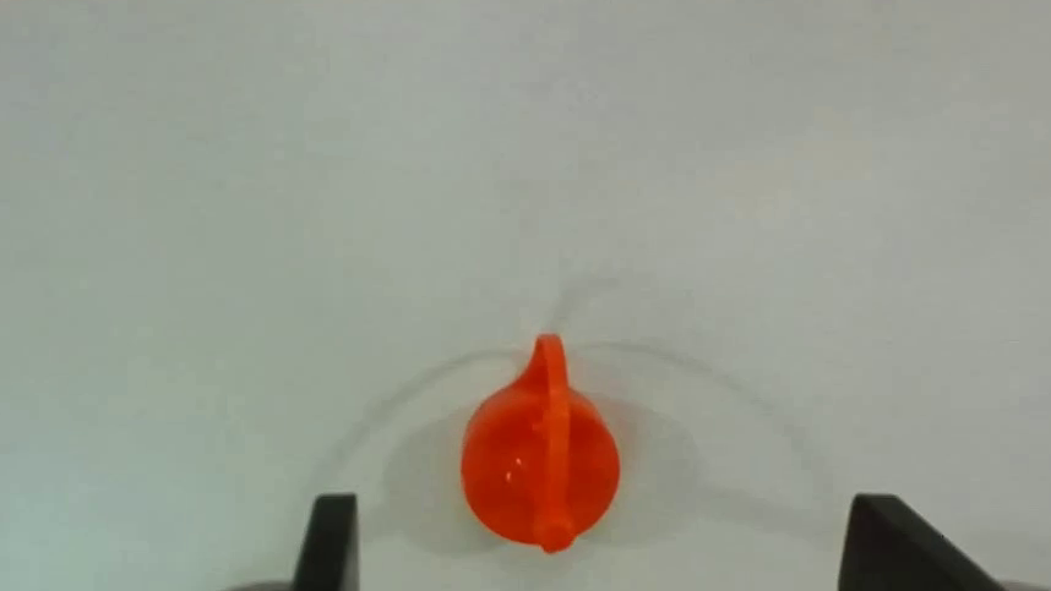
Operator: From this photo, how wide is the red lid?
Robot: Somewhere near 0.042m.
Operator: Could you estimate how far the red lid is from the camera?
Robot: Maybe 0.225m.
